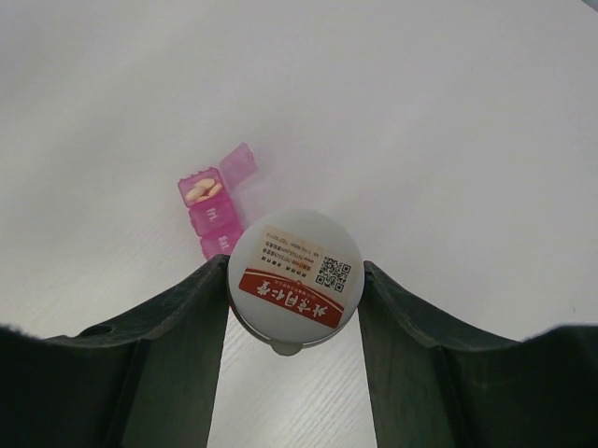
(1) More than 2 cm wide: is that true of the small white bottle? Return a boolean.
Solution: true
